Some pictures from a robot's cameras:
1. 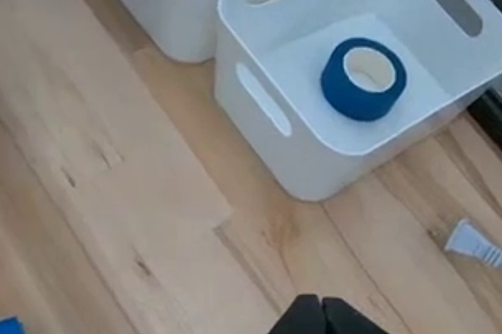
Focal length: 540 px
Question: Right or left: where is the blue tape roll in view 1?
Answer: right

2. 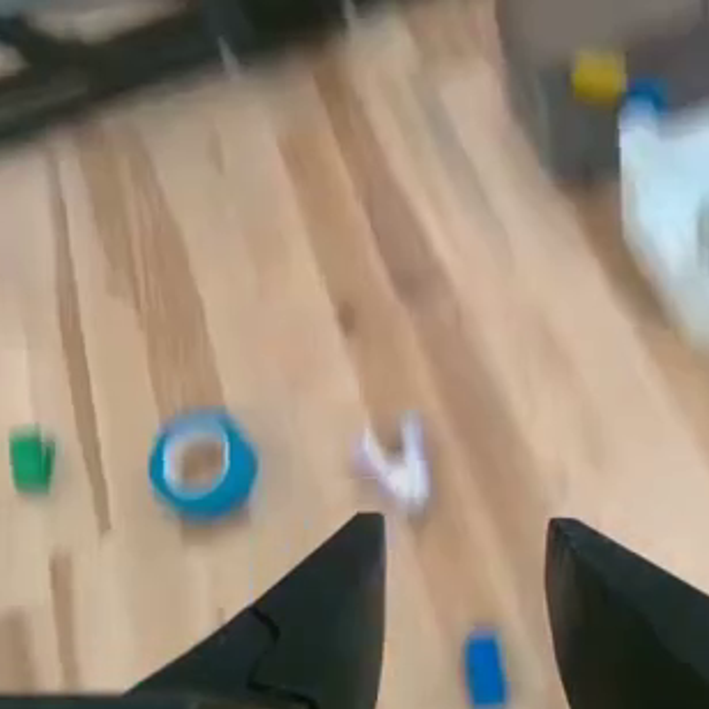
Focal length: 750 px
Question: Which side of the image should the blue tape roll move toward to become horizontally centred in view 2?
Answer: right

